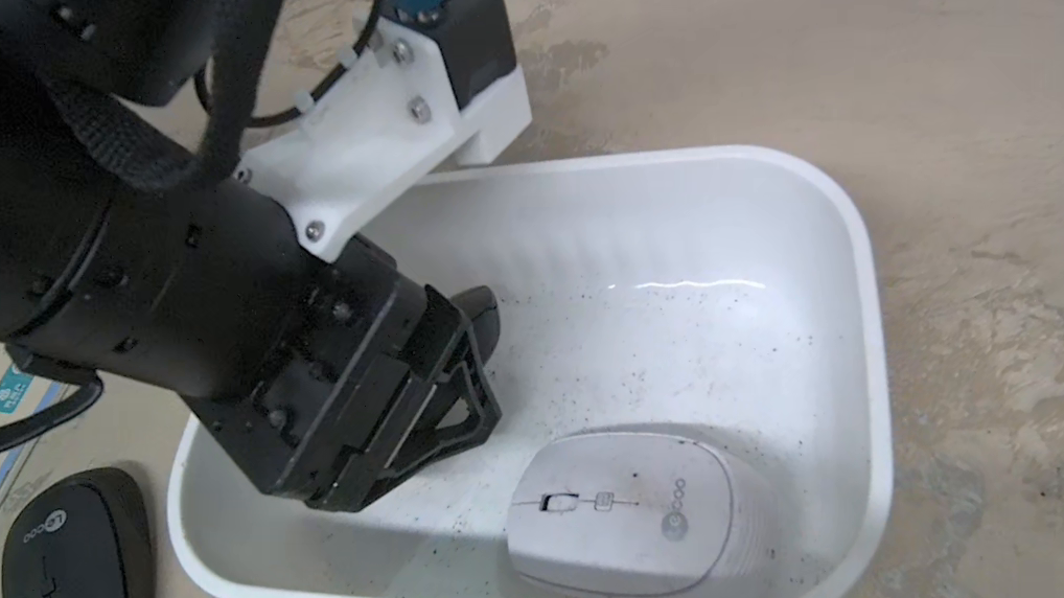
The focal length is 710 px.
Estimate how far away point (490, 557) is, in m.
0.282
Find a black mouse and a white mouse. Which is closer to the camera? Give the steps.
Black mouse: at (81, 549), depth ≈ 30.5 cm
White mouse: at (638, 527), depth ≈ 24.1 cm
Comparison: 24.1 < 30.5
Answer: white mouse
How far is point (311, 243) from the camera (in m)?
0.200
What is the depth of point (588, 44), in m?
0.423
